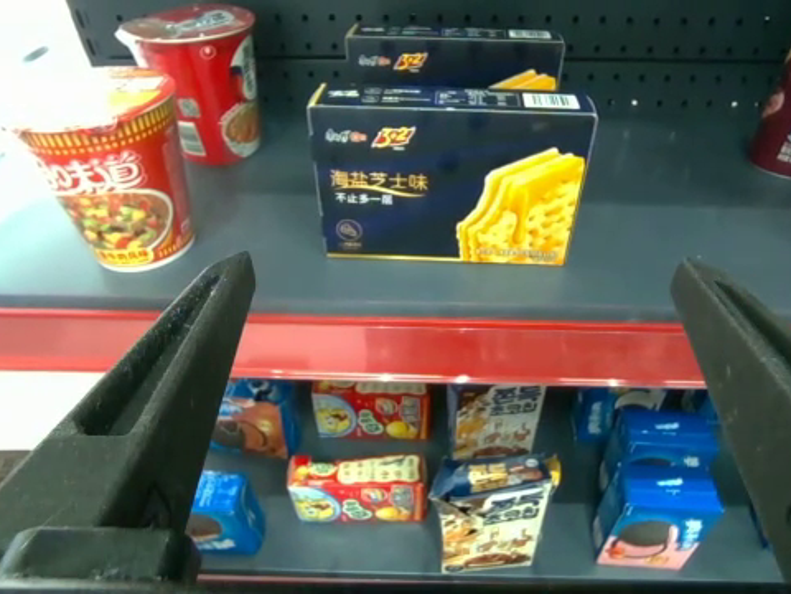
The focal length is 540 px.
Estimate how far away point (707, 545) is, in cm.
60.7
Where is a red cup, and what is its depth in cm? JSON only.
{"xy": [187, 42], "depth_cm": 37.2}
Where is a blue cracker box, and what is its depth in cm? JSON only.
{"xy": [228, 520], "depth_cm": 55.8}
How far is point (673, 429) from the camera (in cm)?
58.8
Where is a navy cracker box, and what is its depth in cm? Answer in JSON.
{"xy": [450, 165], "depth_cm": 30.0}
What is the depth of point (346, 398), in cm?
66.8
